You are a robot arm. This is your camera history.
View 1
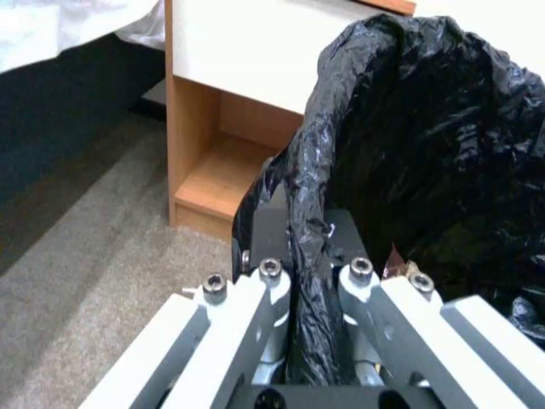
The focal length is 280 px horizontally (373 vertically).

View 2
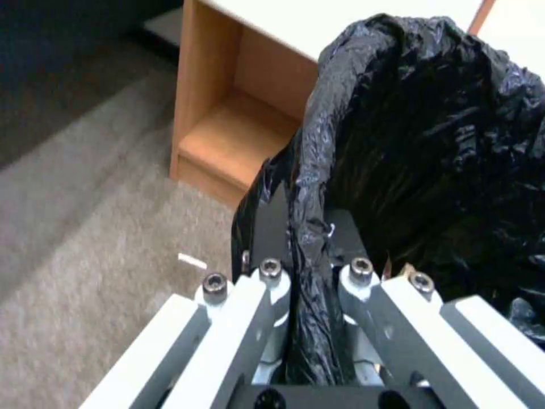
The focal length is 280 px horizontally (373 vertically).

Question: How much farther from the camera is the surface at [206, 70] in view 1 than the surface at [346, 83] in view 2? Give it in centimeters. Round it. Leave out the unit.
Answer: 36

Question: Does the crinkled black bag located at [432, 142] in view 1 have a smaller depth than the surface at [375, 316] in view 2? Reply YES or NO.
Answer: NO.

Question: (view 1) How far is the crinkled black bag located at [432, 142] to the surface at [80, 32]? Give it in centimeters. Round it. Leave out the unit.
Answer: 38

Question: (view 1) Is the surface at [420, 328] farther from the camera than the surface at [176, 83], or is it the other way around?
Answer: surface at [176, 83]

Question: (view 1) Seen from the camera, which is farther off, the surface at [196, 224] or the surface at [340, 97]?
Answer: surface at [196, 224]

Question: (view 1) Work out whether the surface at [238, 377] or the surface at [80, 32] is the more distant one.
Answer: surface at [80, 32]

